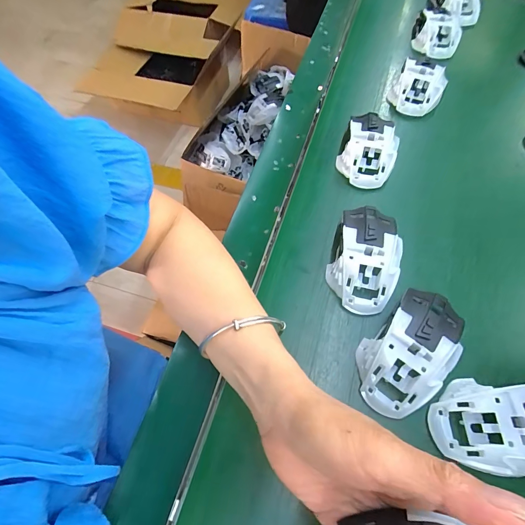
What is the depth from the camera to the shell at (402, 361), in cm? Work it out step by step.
Edge pixels: (452, 307), (366, 403)
Actual span parallel to the image plane ≈ 11.0 cm
Span in the image = √((452 − 366)² + (403 − 307)²) = 129 px
Focal length ≈ 320 px
Distance from the camera = focal length × actual span ÷ span in the image = 320 × 11.0 ÷ 129 = 27.3 cm
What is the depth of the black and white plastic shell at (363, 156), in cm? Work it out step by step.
Edge pixels: (377, 114), (353, 186)
Actual span parallel to the image plane ≈ 9.4 cm
Span in the image = √((377 − 353)² + (186 − 114)²) = 76 px
Distance from the camera = focal length × actual span ÷ span in the image = 320 × 9.4 ÷ 76 = 39.6 cm
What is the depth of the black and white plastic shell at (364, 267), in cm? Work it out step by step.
Edge pixels: (365, 206), (365, 315)
Actual span parallel to the image plane ≈ 10.9 cm
Span in the image = 315 − 206 = 109 px
Distance from the camera = focal length × actual span ÷ span in the image = 320 × 10.9 ÷ 109 = 32.0 cm
